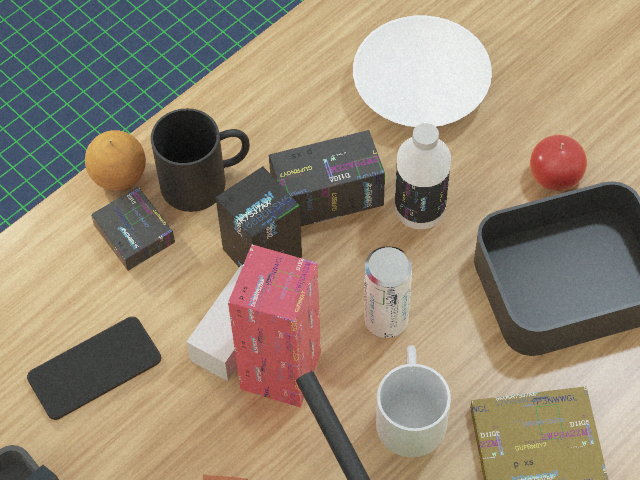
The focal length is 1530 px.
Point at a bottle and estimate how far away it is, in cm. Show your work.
Position in the image: (422, 178)
Opposite edges: (396, 174), (448, 177)
Span in the image = √((448 − 396)² + (177 − 174)²) = 52 px
Real span ≈ 6.3 cm
Distance from the camera = focal length × real span ÷ span in the image = 1530 × 6.3 ÷ 52 = 185.4 cm
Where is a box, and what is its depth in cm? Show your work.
Position in the image: (331, 176)
Opposite edges: (286, 190), (382, 166)
Span in the image = √((382 − 286)² + (190 − 166)²) = 99 px
Real span ≈ 12.0 cm
Distance from the camera = focal length × real span ÷ span in the image = 1530 × 12.0 ÷ 99 = 185.5 cm
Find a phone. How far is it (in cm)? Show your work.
Position in the image: (93, 367)
Opposite edges: (38, 398), (149, 336)
Span in the image = √((149 − 38)² + (398 − 336)²) = 127 px
Real span ≈ 14.7 cm
Distance from the camera = focal length × real span ÷ span in the image = 1530 × 14.7 ÷ 127 = 177.1 cm
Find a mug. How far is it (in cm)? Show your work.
Position in the image: (188, 145)
Opposite edges: (151, 140), (224, 177)
Span in the image = √((224 − 151)² + (177 − 140)²) = 82 px
Real span ≈ 10.4 cm
Distance from the camera = focal length × real span ÷ span in the image = 1530 × 10.4 ÷ 82 = 194.0 cm
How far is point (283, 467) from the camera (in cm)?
173.4
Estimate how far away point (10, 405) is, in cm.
177.8
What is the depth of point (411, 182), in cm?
180.4
